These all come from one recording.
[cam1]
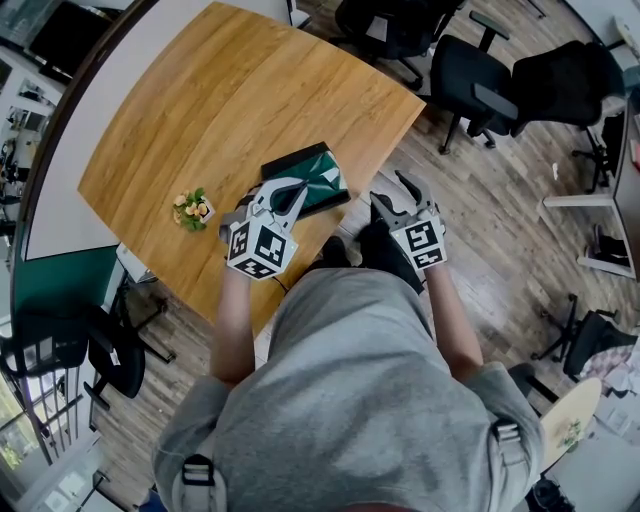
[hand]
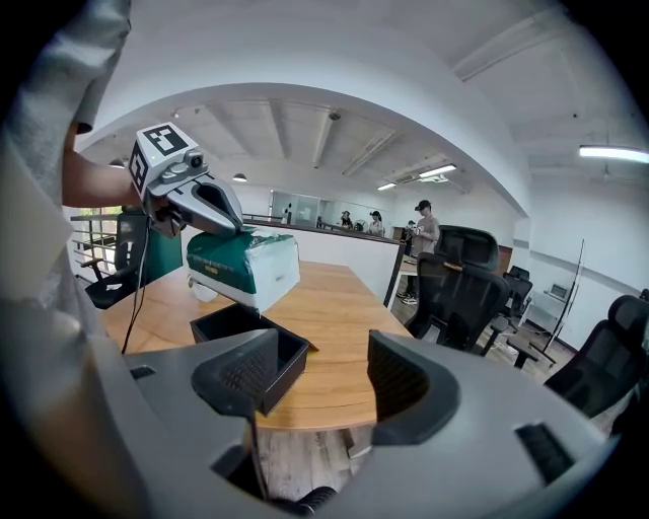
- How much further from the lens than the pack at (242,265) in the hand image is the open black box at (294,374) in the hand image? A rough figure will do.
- roughly 104 millimetres
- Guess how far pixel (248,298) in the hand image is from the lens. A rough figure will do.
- roughly 141 millimetres
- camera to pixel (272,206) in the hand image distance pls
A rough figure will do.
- roughly 5799 millimetres
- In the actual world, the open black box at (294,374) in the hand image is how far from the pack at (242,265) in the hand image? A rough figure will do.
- roughly 235 millimetres
